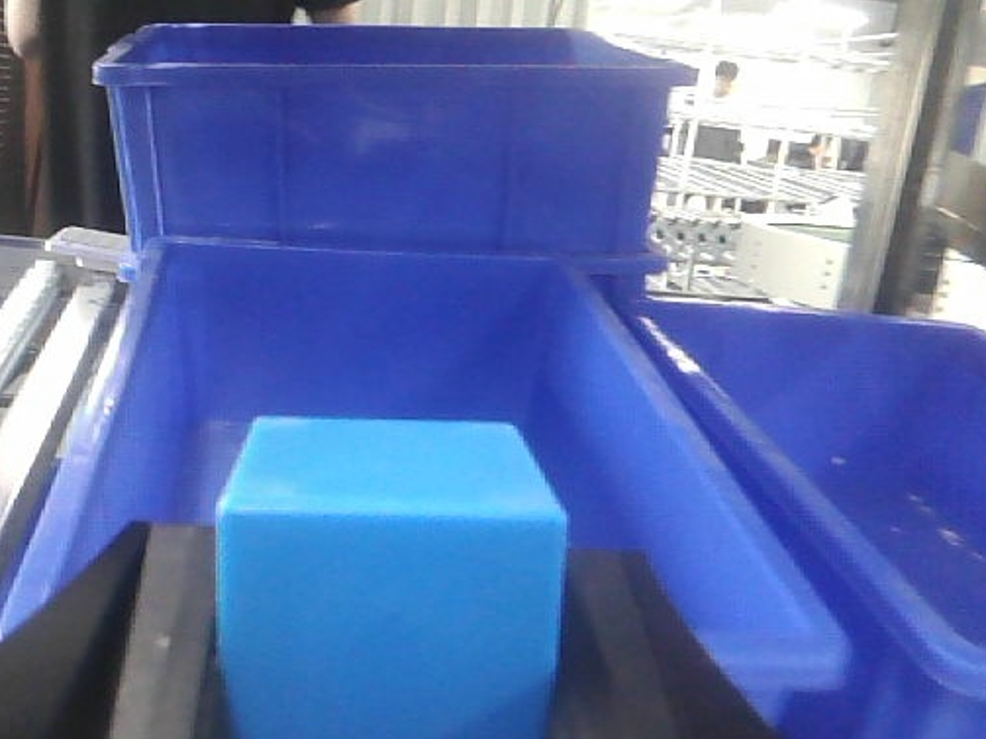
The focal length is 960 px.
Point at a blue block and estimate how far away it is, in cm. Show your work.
Position in the image: (393, 547)
Edge pixels: (218, 616), (557, 616)
Size in the image = 557 - 218 = 339 px
Physical size ≈ 3.5 cm
Depth = focal length · physical size / size in the image = 960 · 3.5 / 339 = 9.9 cm
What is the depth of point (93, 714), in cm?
8.6
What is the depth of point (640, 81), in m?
0.73
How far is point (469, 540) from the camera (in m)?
0.10
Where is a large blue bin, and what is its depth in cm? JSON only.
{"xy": [232, 336], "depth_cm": 78.3}
